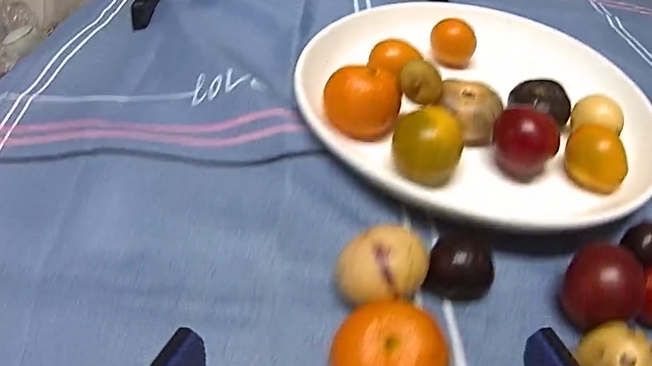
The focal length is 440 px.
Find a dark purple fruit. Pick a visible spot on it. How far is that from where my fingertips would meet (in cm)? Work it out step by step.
Where the fingertips would meet: pixel (361, 324), depth ≈ 13.1 cm
Dark purple fruit: pixel (462, 271), depth ≈ 18.5 cm
Ahead = object depth - fingertip depth = 18.5 - 13.1 = 5.4 cm
Right of the fingertips ≈ 4.4 cm
Down from the fingertips ≈ -0.8 cm
Straight-line distance = √(ahead² + right² + down²) = √(5.4² + 4.4² + (-0.8)²) = 7.0 cm
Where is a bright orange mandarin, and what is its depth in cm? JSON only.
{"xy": [388, 348], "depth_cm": 14.5}
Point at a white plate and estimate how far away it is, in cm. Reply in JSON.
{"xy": [517, 48], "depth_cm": 34.1}
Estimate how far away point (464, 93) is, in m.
0.25
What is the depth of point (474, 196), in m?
0.23
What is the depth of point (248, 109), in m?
0.27
